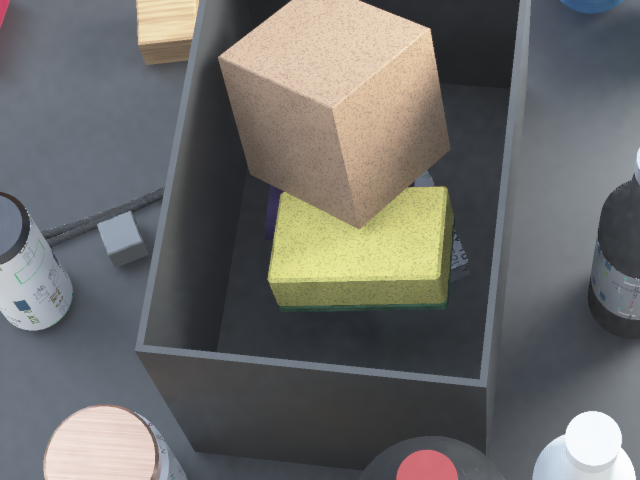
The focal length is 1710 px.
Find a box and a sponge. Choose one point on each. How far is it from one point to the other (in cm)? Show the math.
Box: at (337, 104), depth ≈ 99.6 cm
Sponge: at (365, 256), depth ≈ 105.5 cm
Offset in the image plane ≈ 9.1 cm
Depth offset = 105.5 − 99.6 = 5.9 cm
Straight-line distance = √(offset in the image plane² + depth offset²) = √(9.1² + 5.9²) = 10.8 cm
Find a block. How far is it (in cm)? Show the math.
Pixel: (122, 239)
Edge pixels: (114, 217), (131, 261)
Size in pixels = √((131 − 114)² + (261 − 217)²) = 47 px
Physical size ≈ 3.5 cm
Depth = focal length × physical size / size in pixels = 1710 × 3.5 / 47 = 127.3 cm
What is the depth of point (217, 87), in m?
1.11
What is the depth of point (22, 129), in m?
1.28
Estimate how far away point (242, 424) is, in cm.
109.1
